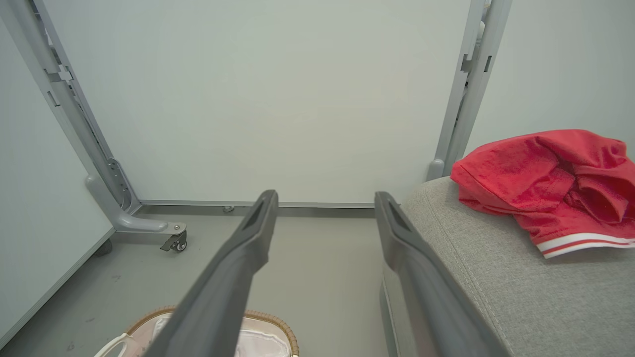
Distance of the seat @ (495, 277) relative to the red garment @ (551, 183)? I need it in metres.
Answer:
Around 0.119 metres
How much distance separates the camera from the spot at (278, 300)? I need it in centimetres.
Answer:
Around 58.7 centimetres
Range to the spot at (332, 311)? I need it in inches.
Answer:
Around 22.0 inches
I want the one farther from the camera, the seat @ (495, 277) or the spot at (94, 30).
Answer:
The spot at (94, 30)
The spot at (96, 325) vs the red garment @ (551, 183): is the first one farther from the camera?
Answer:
Yes
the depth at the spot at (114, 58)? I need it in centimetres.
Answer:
Around 57.6 centimetres
